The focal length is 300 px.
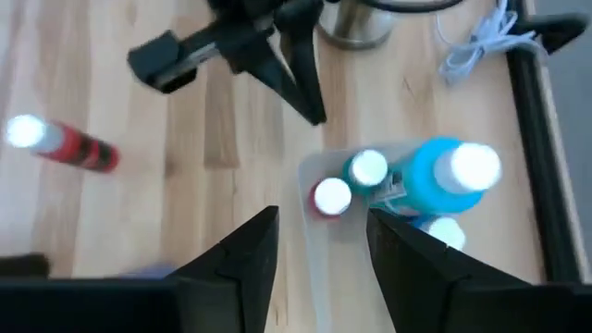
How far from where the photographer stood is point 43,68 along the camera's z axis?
1.133ft

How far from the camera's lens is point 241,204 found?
319 millimetres

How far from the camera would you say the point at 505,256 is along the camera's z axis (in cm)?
31.3

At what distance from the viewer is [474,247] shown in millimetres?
314

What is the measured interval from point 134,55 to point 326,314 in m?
0.28

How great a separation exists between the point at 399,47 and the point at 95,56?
35.7 centimetres

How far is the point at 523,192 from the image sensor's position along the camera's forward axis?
12.83 inches

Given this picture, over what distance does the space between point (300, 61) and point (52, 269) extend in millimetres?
323

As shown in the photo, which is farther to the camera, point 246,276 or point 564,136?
point 564,136

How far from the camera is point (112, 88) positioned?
341mm

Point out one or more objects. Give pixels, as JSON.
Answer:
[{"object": "coiled white cable", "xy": [481, 46]}]

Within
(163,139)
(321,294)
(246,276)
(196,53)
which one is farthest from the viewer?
(163,139)

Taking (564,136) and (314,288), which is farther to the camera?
(564,136)

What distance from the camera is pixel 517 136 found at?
13.31 inches

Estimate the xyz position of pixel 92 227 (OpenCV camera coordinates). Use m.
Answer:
(-0.215, 0.061, 0.313)

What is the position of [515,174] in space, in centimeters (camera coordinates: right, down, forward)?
(24.1, 0.6, 33.0)

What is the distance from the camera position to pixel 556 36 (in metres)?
0.33

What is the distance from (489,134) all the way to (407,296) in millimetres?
332
